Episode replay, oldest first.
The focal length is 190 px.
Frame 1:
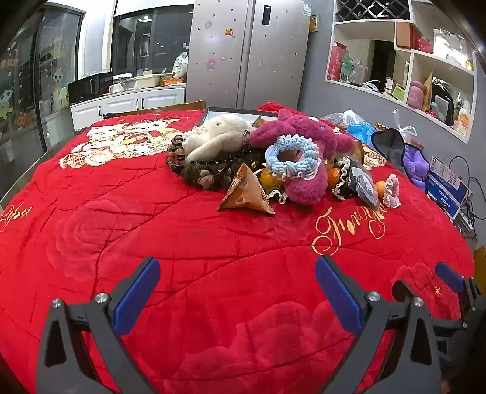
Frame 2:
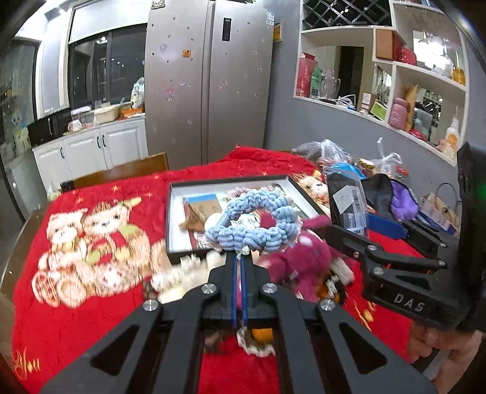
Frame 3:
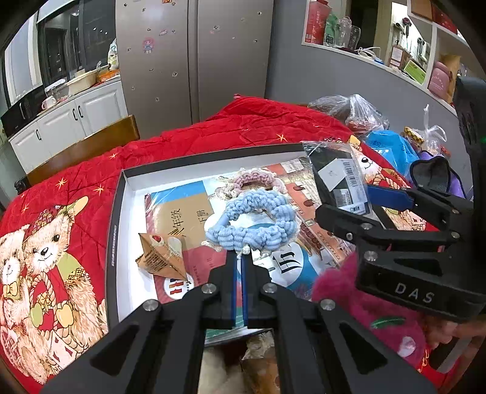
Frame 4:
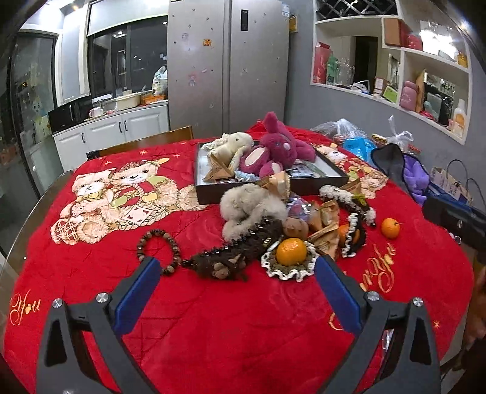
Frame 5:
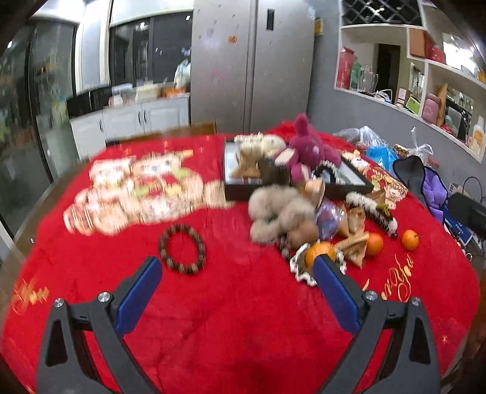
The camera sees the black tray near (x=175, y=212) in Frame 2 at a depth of 37.5 cm.
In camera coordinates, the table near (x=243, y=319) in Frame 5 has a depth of 15.7 cm.
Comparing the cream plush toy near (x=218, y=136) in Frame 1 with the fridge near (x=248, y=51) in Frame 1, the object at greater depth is the fridge.
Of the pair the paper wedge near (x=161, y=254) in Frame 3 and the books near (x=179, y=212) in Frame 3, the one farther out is the books.
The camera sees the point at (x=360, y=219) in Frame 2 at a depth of 15.8 cm.
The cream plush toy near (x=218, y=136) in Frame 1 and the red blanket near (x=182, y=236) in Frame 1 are 13.1 cm apart.
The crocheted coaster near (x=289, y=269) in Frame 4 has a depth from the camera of 19.8 cm.
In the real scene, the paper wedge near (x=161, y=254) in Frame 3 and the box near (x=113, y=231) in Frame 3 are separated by 6.7 cm, point to point.
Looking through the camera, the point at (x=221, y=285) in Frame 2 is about 8.2 cm away.
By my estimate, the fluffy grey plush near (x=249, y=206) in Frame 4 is 24.7 cm from the camera.
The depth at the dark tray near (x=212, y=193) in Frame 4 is 30.3 cm.
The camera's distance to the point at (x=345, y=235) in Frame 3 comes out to 10.2 cm.
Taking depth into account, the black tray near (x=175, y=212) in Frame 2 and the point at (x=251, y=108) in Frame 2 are 113.6 cm apart.
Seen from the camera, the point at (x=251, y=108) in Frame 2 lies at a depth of 126.0 cm.
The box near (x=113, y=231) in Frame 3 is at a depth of 15.2 cm.
